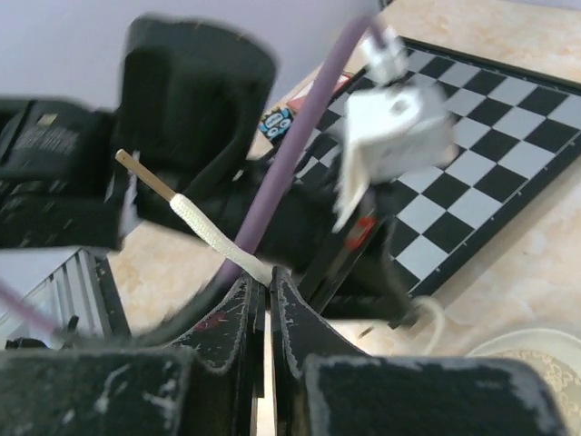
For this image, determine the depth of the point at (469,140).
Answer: ~43.3 centimeters
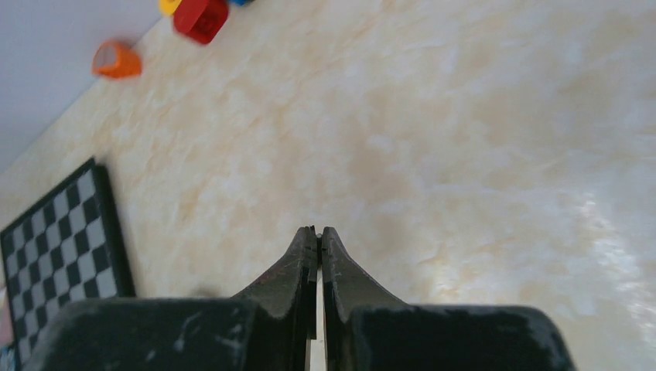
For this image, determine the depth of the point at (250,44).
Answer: ~37.0 centimeters
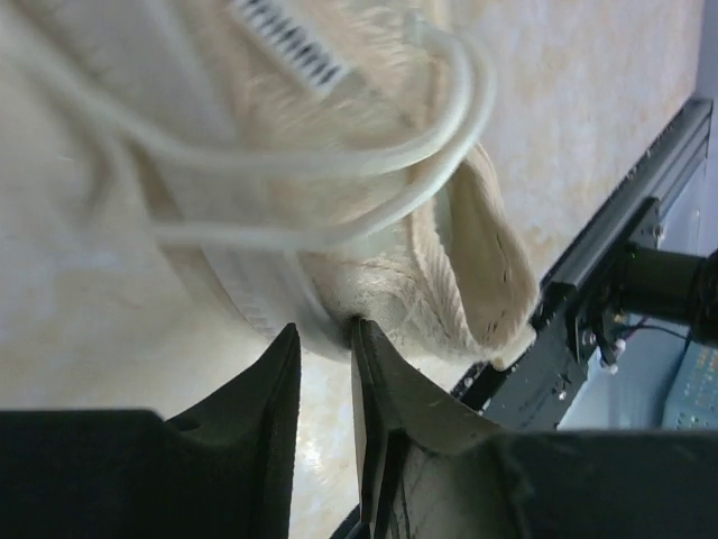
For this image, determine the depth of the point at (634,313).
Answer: ~45.9 centimeters
